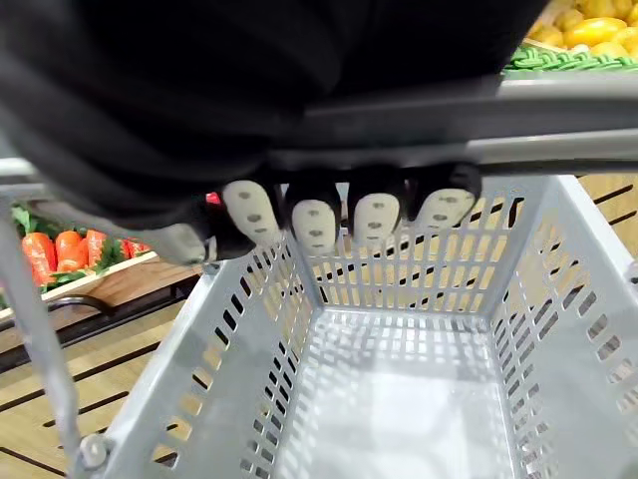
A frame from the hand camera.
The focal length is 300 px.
(1) Judge whether pixel <86, 216> lies more than 20 cm away from the camera.
Solution: No.
(2) Which is the closer of the two, pixel <456, 96> or pixel <482, 304>?
Solution: pixel <456, 96>
(3) For this image, is the camera closer to pixel <580, 206> or not, when compared with pixel <450, 153>?
Solution: No.
(4) Distance of pixel <596, 253> from the lens in centimetres? Just the number.
Solution: 17.3
(5) What is the Euclidean distance between pixel <580, 206> and pixel <456, 96> in centimetres? Just the number.
Solution: 19.5
(6) what depth is pixel <573, 440> at
In centimetres, please. Just the number.
Solution: 18.6
